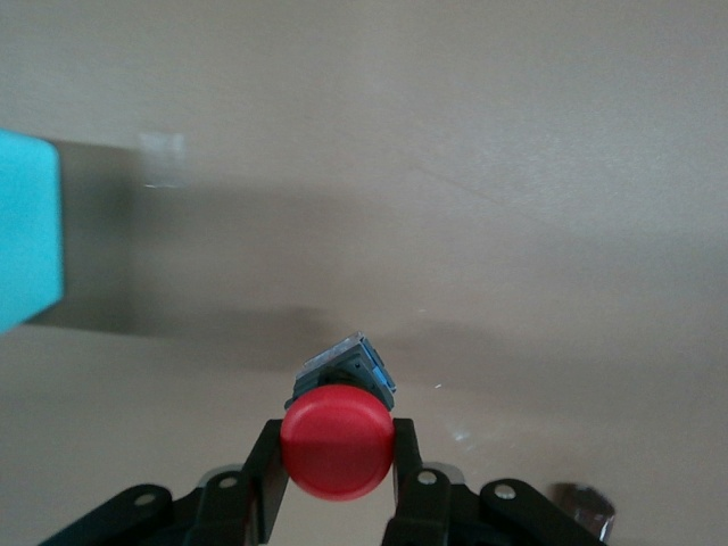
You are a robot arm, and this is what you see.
### From where this photo was taken, how far away is the spot at column 25, row 228? [centimetres]
The spot at column 25, row 228 sits about 22.0 cm away.

### Distance of the bare tabletop at column 454, row 171 from the lens? [centimetres]
I'd estimate 25.1 cm.

### Please compute the straight-line distance between the red button at column 339, row 443 and the bare tabletop at column 454, row 171. [centimetres]
Just about 16.8 cm.

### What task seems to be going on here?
A gripper seems to be picking up or moving a part with a round red cap.

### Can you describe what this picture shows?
Black gripper fingers are around a part with a round red cap over a plain greyish-beige surface, with a bright turquoise object at the left edge and a small dark, shiny object near the bottom right.

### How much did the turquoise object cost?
I can't tell its price from the photo.

### What is the distance between the camera and the red button at column 339, row 443? [centimetres]
Looks like 14.4 cm.

